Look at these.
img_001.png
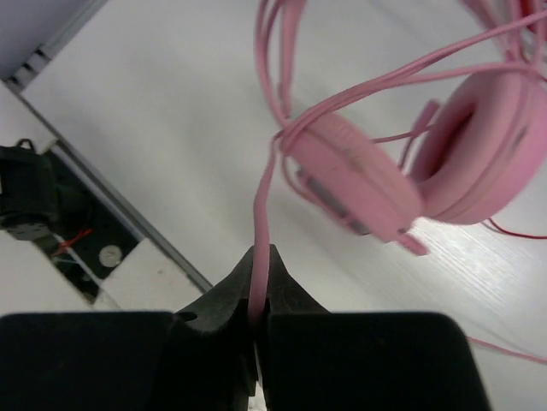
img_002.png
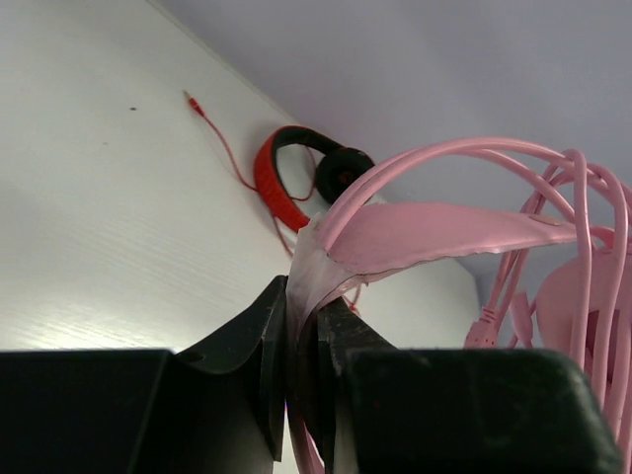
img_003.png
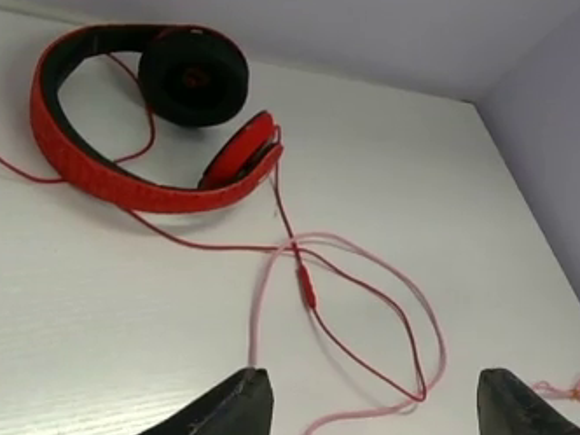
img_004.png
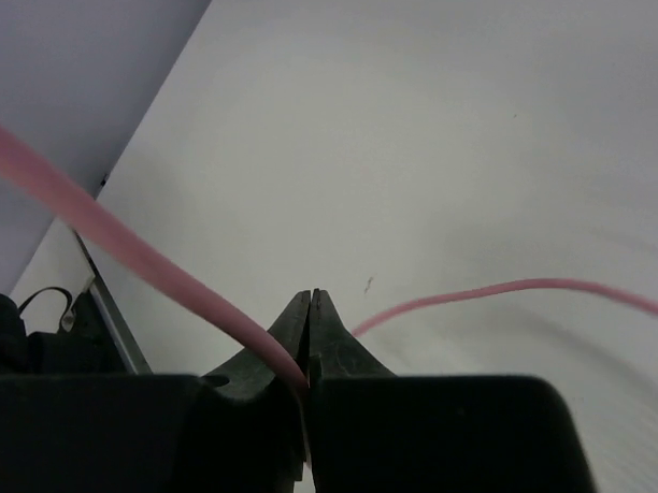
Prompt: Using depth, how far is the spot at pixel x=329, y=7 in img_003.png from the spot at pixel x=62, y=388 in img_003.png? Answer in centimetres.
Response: 48.9

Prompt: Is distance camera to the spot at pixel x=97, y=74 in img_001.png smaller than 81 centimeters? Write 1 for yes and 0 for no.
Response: 1

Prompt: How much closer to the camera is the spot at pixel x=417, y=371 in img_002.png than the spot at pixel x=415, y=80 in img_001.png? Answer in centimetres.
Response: 37.5

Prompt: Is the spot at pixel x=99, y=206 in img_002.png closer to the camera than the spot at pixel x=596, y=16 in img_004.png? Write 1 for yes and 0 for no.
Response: 0

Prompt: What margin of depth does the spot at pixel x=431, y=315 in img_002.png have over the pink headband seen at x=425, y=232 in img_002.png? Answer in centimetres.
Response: 56.5

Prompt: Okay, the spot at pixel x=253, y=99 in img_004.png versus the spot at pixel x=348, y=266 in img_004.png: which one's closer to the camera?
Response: spot at pixel x=348, y=266 in img_004.png

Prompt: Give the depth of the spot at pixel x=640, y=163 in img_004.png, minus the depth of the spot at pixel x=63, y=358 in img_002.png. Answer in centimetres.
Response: 17.2

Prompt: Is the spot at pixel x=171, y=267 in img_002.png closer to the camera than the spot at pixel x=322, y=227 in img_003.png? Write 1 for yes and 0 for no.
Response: 1

